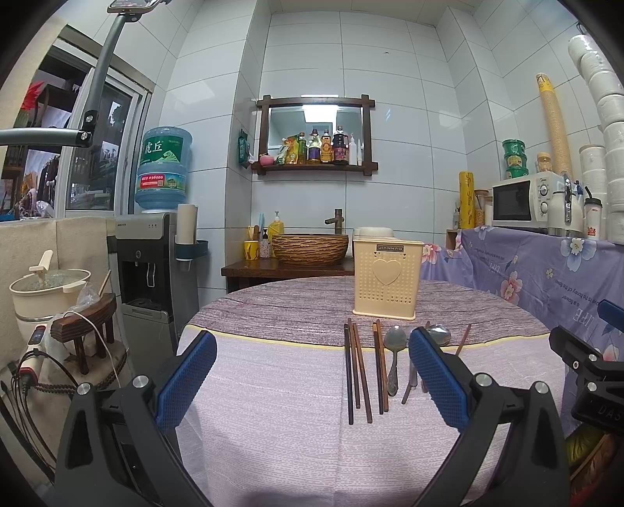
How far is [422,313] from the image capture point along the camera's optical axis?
478mm

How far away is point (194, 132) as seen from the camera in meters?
1.022

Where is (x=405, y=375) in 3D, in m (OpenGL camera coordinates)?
(0.118, -0.144, -0.264)

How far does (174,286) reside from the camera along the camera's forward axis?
90.4cm

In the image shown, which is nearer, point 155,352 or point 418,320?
point 418,320

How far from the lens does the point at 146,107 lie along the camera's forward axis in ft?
2.870

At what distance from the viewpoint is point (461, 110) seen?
125.3cm

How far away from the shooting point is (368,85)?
131.1 cm

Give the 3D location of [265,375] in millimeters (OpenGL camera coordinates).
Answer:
(-60, -142, -272)

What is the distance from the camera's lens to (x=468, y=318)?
429mm

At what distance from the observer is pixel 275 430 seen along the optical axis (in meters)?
0.180

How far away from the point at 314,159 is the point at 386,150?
1.581 ft

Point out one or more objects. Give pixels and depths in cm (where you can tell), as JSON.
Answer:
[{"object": "cream holder", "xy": [387, 279], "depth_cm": 45.4}, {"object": "table", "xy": [273, 410], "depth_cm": 21.0}, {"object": "water dispenser", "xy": [156, 250]}, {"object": "spoons", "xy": [394, 351], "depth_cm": 32.4}, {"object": "chopsticks", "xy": [362, 373], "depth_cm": 27.6}]

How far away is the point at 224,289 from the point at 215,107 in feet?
3.186

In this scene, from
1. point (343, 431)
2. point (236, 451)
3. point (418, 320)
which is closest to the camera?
point (236, 451)

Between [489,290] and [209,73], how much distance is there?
1880 millimetres

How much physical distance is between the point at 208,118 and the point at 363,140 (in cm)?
93.6

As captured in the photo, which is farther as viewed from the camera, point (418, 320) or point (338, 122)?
point (338, 122)
